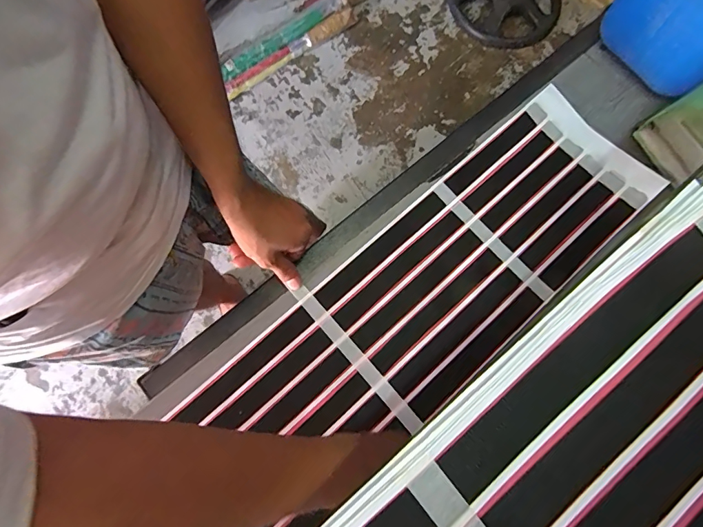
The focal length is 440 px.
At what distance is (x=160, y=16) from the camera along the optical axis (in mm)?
344

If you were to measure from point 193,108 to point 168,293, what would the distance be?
286 millimetres

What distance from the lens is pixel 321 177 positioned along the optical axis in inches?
57.31

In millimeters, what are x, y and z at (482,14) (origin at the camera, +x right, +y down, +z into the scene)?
(492, -936, 1597)

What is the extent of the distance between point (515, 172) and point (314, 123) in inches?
40.87

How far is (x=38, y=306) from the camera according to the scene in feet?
1.347

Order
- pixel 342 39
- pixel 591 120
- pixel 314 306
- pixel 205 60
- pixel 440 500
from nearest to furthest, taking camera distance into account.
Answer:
pixel 440 500, pixel 205 60, pixel 314 306, pixel 591 120, pixel 342 39

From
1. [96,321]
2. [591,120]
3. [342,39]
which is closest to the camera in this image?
[96,321]

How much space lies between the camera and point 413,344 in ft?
1.801

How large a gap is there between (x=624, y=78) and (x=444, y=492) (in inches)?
25.86

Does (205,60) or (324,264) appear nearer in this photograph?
(205,60)

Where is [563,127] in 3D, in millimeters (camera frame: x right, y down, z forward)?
(304, -196, 617)

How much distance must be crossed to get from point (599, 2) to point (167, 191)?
183.4 cm

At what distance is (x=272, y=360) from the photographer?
537 mm

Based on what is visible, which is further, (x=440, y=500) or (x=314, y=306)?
(x=314, y=306)

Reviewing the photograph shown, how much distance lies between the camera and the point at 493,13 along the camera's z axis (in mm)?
1580

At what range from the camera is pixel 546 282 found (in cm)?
55.7

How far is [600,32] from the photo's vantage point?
0.645 meters

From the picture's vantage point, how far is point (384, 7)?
5.301ft

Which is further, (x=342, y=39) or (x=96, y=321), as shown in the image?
(x=342, y=39)

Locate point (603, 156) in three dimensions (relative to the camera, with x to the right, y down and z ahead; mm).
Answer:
(352, -149, 603)

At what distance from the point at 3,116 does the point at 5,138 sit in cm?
1.2

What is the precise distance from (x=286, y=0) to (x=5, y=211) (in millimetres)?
1622
